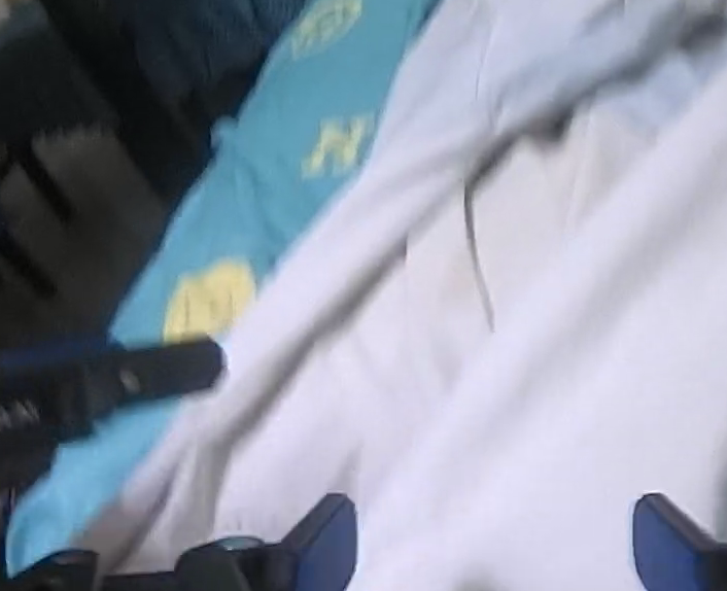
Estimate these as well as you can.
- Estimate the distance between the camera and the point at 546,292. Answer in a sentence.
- The point at 546,292 has a depth from the camera of 27cm.
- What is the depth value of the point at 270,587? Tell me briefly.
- The point at 270,587 appears at a camera distance of 10cm.
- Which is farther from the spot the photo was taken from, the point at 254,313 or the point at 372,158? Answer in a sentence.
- Of the two, the point at 254,313 and the point at 372,158, the farther is the point at 372,158.
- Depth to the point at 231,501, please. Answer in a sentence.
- From the viewpoint of this photo, the point at 231,501 is 31cm away.
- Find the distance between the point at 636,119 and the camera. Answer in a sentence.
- The z-distance from the camera to the point at 636,119 is 35cm.
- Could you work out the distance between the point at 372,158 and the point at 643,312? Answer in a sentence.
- The distance of the point at 372,158 from the point at 643,312 is about 21cm.
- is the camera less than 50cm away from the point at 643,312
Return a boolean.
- true
